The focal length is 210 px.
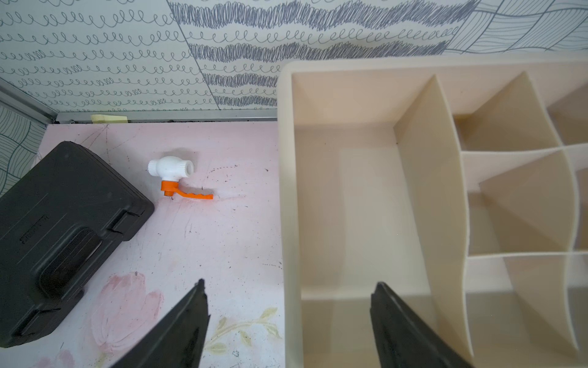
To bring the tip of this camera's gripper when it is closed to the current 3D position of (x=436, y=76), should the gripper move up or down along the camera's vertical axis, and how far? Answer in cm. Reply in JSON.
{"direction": "up", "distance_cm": 12.4}

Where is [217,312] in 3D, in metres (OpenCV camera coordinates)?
(-0.116, 0.199, 0.328)

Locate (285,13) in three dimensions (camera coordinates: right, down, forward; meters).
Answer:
(-0.007, -0.212, 0.282)

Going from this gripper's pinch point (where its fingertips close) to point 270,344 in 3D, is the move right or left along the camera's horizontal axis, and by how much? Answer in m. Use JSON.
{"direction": "left", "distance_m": 0.029}

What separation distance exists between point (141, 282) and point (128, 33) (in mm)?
365

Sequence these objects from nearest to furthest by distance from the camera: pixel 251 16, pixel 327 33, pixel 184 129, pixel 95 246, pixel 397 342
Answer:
pixel 397 342, pixel 251 16, pixel 327 33, pixel 95 246, pixel 184 129

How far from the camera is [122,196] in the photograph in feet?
1.059

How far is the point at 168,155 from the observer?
41.3 cm

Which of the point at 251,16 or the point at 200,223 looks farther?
the point at 200,223

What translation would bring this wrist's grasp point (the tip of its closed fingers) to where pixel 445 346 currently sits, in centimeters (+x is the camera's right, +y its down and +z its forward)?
(4.6, -0.4, -3.4)

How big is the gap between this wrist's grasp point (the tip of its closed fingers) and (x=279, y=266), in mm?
269

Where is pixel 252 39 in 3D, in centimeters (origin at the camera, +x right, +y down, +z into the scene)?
(-5.8, -20.0, 31.5)

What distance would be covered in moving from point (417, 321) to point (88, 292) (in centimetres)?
47.9

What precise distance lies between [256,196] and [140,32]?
29.3 cm

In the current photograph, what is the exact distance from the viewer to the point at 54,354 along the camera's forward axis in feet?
1.026

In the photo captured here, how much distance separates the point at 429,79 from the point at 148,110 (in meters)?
0.528

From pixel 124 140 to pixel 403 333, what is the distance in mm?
533

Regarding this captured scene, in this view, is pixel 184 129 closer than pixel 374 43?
No

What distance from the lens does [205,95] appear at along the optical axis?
424 mm

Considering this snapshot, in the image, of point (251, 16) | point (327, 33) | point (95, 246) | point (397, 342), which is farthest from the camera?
point (95, 246)

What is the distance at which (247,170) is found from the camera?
0.403 metres

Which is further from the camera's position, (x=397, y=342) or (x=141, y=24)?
(x=141, y=24)

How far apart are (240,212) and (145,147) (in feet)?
0.780

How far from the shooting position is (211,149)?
1.366 feet

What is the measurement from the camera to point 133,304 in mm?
333

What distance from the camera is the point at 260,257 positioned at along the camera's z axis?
0.354m

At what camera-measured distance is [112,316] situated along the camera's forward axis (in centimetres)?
32.8
